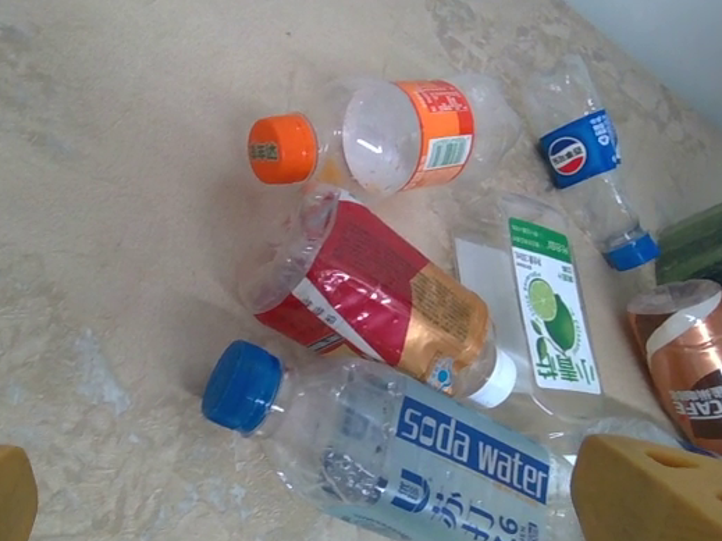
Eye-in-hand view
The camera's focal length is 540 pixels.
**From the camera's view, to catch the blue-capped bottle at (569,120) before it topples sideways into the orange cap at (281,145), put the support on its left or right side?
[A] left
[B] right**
A

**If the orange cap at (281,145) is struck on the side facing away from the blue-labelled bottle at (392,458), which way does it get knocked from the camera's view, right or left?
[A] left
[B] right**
B

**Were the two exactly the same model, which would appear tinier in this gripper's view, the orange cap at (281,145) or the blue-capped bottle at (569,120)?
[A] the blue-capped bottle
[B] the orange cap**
A

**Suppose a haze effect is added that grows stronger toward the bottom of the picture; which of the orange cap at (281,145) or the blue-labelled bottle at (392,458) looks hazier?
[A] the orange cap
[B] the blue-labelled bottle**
B

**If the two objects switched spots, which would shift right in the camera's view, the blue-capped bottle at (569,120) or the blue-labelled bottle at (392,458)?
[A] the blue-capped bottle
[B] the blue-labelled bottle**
B

